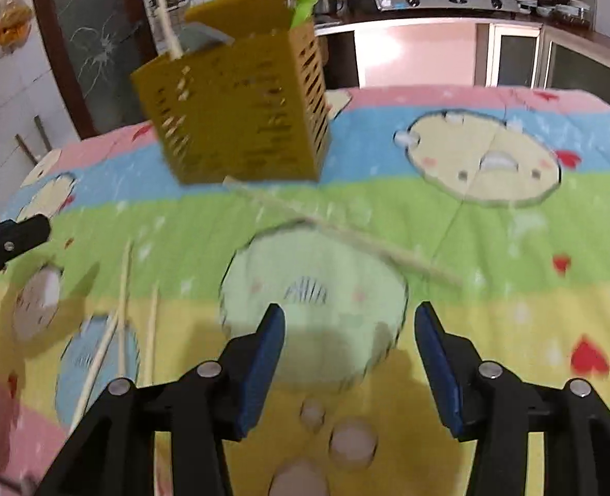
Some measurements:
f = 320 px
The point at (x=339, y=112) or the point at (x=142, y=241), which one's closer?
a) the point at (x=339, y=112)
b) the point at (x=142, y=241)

b

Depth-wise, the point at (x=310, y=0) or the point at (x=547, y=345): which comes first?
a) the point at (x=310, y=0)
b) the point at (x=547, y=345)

b

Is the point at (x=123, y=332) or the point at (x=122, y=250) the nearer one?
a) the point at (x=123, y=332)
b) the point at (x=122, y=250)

a

